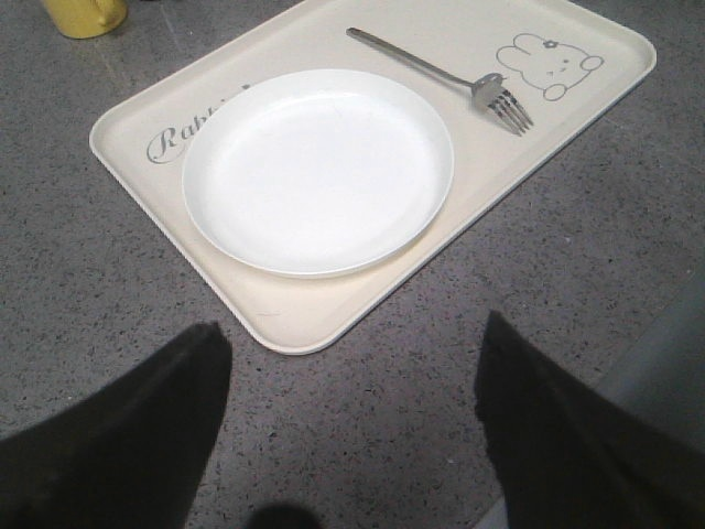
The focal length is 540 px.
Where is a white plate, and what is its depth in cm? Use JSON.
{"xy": [320, 170], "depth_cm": 38.1}
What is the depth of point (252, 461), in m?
0.279
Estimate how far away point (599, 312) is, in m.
0.311
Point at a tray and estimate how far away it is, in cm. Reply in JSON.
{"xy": [522, 39], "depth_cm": 45.3}
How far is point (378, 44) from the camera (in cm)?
46.1
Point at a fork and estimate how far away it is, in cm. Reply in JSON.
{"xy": [490, 96], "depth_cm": 39.8}
